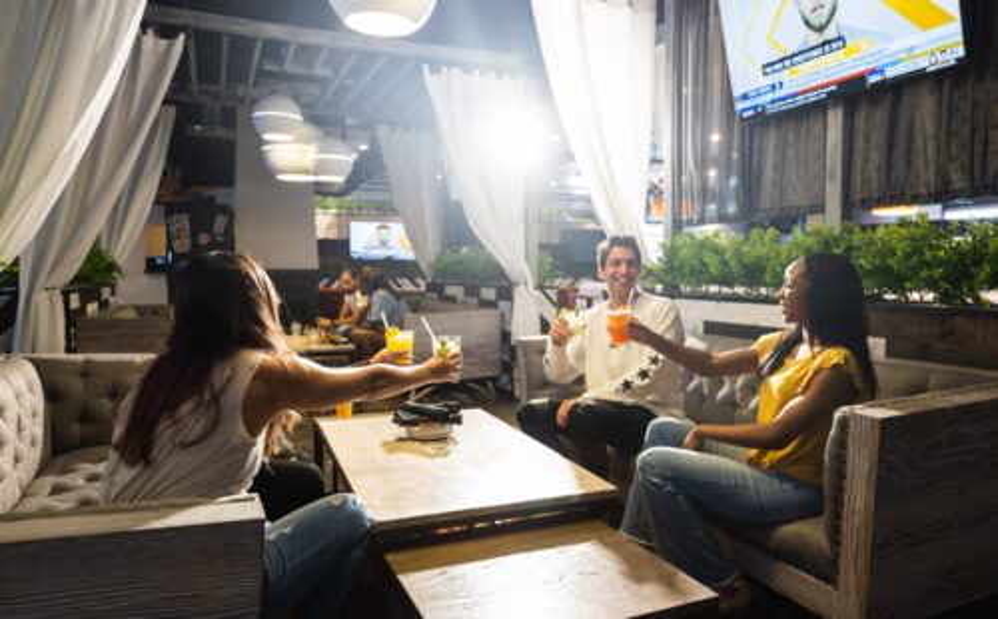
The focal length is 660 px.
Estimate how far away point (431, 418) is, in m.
2.578
